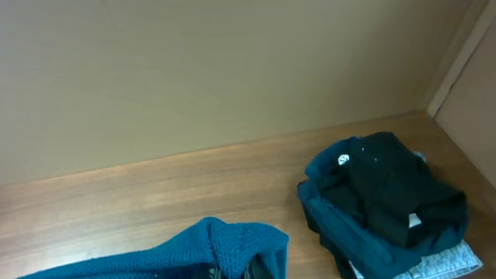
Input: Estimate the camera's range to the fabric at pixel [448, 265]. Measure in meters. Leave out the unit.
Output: 0.489
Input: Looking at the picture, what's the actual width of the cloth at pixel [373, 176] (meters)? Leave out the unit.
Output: 0.257
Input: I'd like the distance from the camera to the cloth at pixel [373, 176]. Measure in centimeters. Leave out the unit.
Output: 52.5
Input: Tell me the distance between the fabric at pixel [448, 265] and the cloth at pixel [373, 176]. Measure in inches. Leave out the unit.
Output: 7.7
